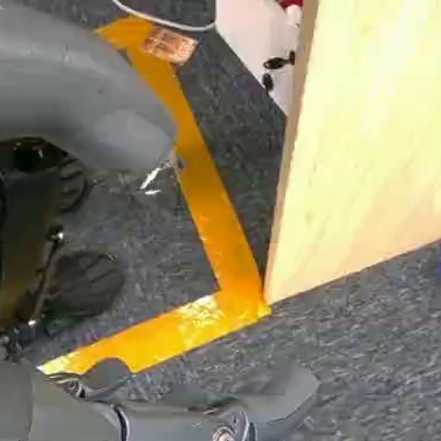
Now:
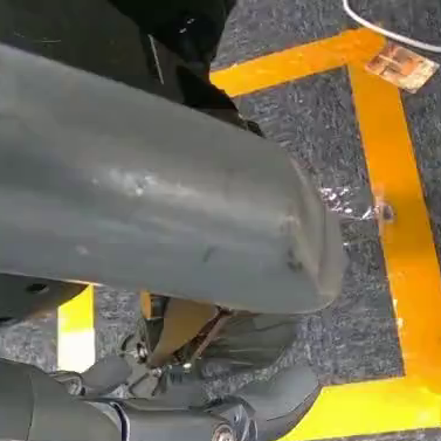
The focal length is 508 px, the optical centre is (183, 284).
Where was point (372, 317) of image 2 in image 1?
[185, 249]
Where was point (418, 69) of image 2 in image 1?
[182, 46]
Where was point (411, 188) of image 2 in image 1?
[195, 141]
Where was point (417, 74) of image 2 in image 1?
[182, 50]
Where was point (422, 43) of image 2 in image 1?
[182, 25]
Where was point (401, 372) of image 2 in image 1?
[217, 288]
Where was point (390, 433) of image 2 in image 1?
[218, 339]
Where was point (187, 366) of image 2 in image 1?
[31, 324]
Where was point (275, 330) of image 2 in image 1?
[105, 279]
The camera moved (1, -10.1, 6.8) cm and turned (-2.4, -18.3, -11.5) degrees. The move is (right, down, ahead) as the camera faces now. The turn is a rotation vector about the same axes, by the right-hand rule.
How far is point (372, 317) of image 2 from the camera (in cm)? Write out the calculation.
Match in image 1: (185, 249)
Lens distortion: small
Without the rotation = (185, 249) rotated by (2.4, 18.3, 11.5) degrees = (362, 243)
Parallax in y = 243 - 317 = -74 px
Pixels from centre = 243 - 284 = -41 px
Depth = (focal length * move down - pixels from centre * move ahead) / parallax = (508 * (-10.1) - (-41) * 6.8) / (-74) = (-5130.8 - (-278.8)) / (-74) = -4852 / (-74) = 65.6 cm
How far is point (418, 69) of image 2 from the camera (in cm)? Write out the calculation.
Match in image 1: (182, 46)
Lens distortion: small
Without the rotation = (182, 46) rotated by (2.4, 18.3, 11.5) degrees = (407, 24)
Parallax in y = 24 - 69 = -45 px
Pixels from centre = 24 - 284 = -260 px
Depth = (focal length * move down - pixels from centre * move ahead) / parallax = (508 * (-10.1) - (-260) * 6.8) / (-45) = (-5130.8 - (-1768)) / (-45) = -3362.8 / (-45) = 74.7 cm
